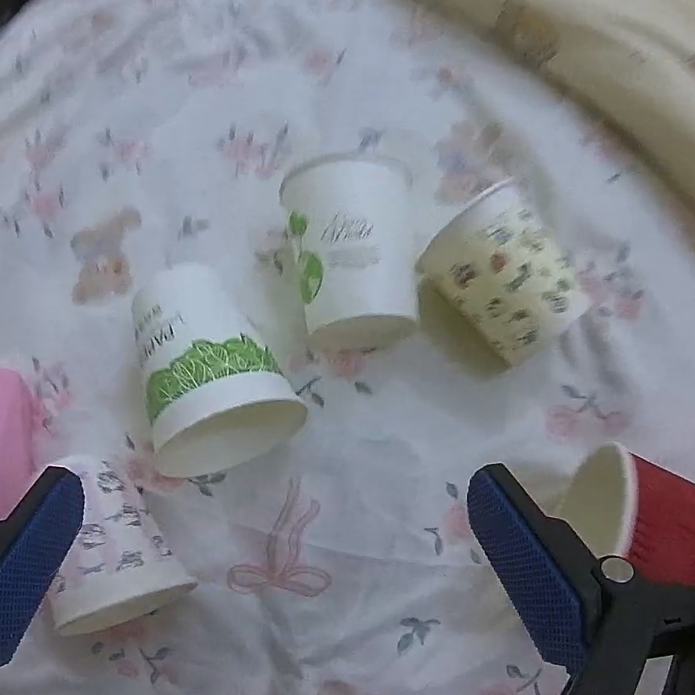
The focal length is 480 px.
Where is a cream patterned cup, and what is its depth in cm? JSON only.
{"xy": [504, 271], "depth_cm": 19.5}
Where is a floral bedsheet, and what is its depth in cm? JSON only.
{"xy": [359, 629], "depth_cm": 19.2}
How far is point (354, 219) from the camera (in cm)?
21.2
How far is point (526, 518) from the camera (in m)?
0.084
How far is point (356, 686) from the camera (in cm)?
18.0
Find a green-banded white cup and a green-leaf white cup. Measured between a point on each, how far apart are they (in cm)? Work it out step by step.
Green-banded white cup: at (210, 381), depth ≈ 18.5 cm
Green-leaf white cup: at (355, 251), depth ≈ 20.9 cm
Gap across the image ≈ 8.1 cm
Depth gap = 20.9 - 18.5 = 2.4 cm
Distance = √(gap across the image² + depth gap²) = √(8.1² + 2.4²) = 8.4 cm
